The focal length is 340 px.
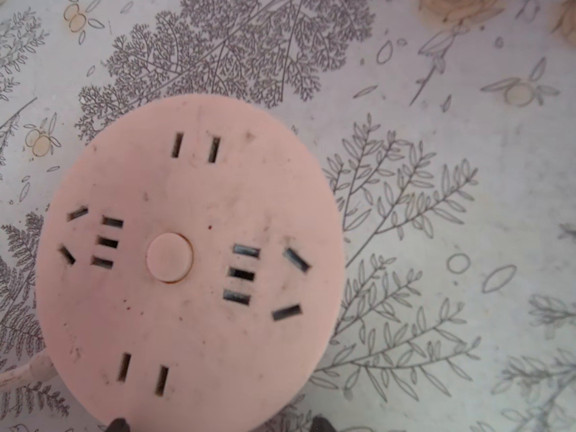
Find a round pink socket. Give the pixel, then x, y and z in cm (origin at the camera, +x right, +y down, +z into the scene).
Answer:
(189, 267), at (-2.7, 1.3, 8.8)

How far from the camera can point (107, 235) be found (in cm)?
9.2

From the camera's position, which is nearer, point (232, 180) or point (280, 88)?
point (232, 180)

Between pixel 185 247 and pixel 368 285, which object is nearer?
pixel 185 247

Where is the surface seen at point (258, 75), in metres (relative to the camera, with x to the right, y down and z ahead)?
(-0.013, -0.052, 0.138)

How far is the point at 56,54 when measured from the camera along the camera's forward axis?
151 millimetres

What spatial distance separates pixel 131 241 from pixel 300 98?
0.081 metres

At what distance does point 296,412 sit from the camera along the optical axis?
110 mm

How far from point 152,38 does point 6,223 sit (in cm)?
10.4

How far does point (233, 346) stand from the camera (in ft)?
0.274

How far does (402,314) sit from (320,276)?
0.042 metres

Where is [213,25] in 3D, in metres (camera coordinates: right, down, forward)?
(-0.033, -0.075, 0.145)

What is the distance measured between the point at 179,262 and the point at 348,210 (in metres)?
0.062

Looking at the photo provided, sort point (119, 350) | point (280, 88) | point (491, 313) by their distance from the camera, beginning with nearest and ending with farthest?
point (119, 350)
point (491, 313)
point (280, 88)

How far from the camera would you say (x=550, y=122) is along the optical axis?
124mm

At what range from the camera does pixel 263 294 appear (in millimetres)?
87

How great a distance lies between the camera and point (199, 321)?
0.085 meters

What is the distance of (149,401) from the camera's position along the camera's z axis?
0.081 meters
